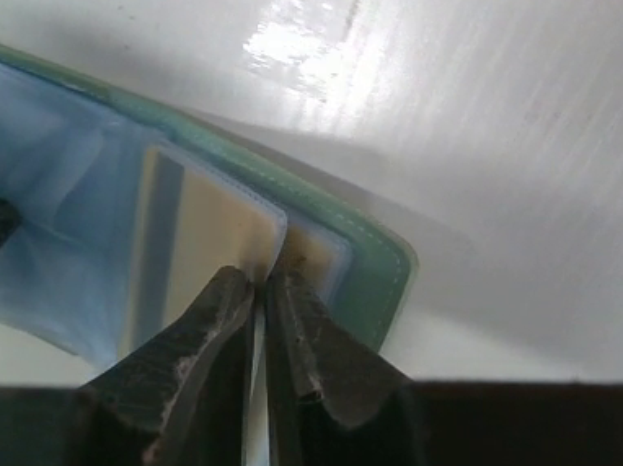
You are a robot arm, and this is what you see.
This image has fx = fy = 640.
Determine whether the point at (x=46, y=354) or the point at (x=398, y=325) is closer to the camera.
point at (x=398, y=325)

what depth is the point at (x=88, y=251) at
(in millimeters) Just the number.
202

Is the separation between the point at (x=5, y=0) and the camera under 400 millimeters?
yes

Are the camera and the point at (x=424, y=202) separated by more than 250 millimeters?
no

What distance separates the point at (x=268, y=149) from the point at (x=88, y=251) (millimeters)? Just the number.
73

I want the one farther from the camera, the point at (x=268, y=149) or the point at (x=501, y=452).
point at (x=268, y=149)

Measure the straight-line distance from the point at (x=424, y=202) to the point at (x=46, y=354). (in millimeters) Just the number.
156

